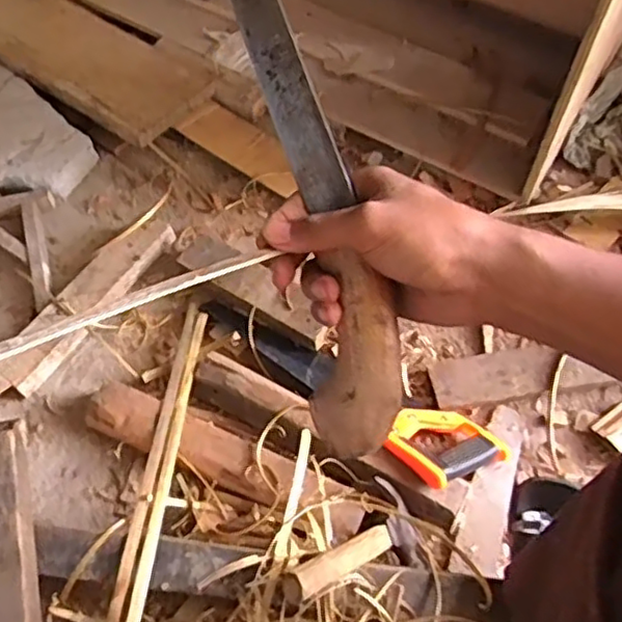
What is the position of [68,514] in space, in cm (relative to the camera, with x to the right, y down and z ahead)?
(-29.6, 24.5, 83.7)

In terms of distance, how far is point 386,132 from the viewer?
1114mm

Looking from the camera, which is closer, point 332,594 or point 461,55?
point 332,594

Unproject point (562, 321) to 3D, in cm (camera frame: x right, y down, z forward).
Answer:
(12.9, 0.4, 35.0)

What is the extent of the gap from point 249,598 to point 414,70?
849mm

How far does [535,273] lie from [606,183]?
83.4 cm

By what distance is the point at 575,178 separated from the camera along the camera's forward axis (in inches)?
43.45

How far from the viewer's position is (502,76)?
3.943 ft

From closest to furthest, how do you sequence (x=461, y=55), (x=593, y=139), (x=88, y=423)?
(x=88, y=423) < (x=593, y=139) < (x=461, y=55)

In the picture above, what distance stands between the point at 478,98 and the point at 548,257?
33.21 inches

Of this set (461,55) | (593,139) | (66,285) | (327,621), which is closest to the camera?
(327,621)

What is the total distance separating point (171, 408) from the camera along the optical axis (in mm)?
867

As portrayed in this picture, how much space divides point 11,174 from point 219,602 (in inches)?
27.91

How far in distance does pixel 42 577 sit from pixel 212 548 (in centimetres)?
19.0

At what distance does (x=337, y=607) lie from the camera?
2.406 feet

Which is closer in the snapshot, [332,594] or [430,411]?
[332,594]

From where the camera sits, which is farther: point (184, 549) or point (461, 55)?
point (461, 55)

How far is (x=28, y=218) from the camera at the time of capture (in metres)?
1.024

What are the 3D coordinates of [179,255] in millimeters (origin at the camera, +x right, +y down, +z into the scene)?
(-191, -82, 973)

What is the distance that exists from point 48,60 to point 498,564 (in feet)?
3.427

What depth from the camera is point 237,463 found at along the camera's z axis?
83.7 centimetres

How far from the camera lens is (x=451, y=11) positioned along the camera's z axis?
1272 millimetres

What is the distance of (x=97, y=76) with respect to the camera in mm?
1136
